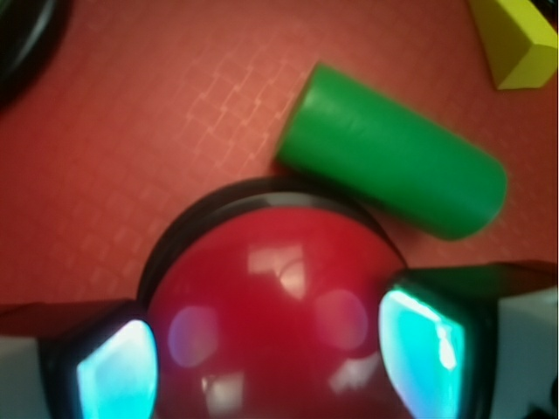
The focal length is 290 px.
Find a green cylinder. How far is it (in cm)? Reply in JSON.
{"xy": [393, 161], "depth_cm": 7.0}
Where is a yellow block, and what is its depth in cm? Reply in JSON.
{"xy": [517, 39], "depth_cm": 8.4}
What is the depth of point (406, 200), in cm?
7.3
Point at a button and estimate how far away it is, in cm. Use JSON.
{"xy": [272, 324], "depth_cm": 6.6}
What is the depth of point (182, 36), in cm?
9.1
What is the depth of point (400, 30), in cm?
9.5
